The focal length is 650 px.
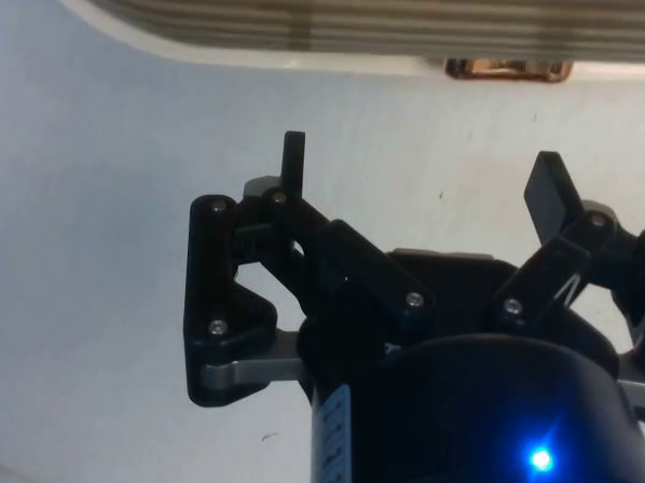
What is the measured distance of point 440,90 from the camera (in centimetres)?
38.9

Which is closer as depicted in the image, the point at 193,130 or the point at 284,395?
the point at 193,130

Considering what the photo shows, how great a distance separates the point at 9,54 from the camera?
0.38 metres

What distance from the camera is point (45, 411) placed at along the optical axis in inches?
20.32

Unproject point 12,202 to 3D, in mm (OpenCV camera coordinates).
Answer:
(-200, -25, 426)

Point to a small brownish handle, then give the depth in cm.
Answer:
(507,68), 37.4 cm

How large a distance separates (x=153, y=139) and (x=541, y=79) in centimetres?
23.4

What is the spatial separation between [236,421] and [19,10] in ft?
1.08

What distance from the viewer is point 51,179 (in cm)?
41.8

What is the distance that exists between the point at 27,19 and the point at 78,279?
0.17m

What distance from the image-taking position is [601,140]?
0.40m

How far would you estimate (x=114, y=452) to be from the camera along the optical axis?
540 mm

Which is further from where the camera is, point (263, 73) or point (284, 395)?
point (284, 395)

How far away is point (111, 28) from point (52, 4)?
0.539 feet

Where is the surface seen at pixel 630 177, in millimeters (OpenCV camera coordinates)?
(193, -40, 416)

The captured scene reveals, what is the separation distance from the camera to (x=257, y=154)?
40.9cm

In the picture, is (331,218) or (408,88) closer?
(408,88)

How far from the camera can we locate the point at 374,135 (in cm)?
40.2
